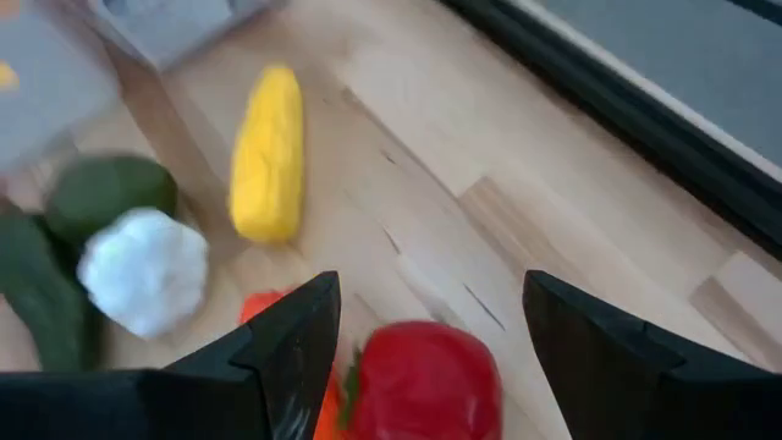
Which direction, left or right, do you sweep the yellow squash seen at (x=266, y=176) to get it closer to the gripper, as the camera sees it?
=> right
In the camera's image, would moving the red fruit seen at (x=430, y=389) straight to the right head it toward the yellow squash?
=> no
